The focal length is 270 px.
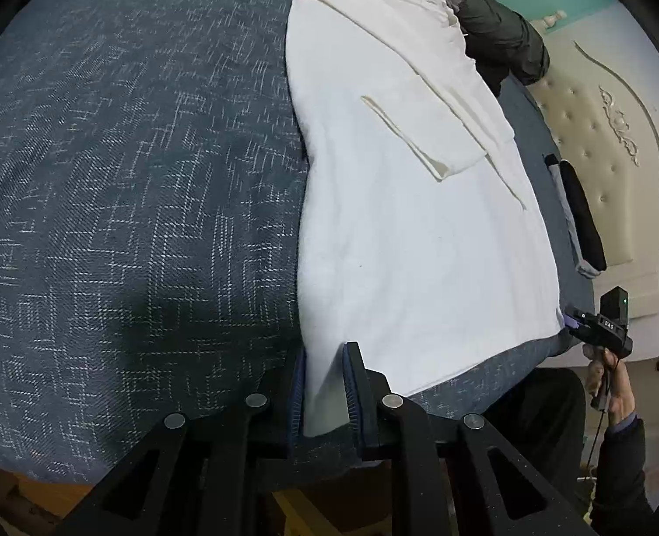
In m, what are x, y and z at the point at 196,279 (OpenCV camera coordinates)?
(-0.059, 0.005, 0.109)

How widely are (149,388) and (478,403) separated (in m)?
0.254

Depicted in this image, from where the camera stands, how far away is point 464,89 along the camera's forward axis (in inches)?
13.76

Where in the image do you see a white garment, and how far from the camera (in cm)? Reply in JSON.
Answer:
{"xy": [409, 241], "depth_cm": 18.6}

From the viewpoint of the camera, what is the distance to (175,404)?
0.091 m

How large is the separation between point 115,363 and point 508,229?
0.403 meters

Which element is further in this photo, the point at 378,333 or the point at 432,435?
the point at 378,333

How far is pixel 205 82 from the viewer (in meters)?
0.130

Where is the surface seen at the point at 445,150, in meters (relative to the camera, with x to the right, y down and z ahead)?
(0.124, -0.126, 0.251)

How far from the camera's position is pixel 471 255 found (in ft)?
0.751

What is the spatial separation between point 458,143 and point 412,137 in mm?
100

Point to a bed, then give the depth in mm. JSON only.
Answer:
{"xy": [125, 197], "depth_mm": 97}

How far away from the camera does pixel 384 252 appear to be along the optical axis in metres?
0.171

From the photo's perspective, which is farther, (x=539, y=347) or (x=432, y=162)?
(x=539, y=347)

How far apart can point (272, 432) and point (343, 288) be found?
0.304 ft

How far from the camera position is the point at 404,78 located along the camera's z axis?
0.250 m

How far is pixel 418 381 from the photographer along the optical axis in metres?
0.164

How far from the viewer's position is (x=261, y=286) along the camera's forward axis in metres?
0.125

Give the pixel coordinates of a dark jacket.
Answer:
[501, 35]

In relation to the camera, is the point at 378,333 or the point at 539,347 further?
the point at 539,347
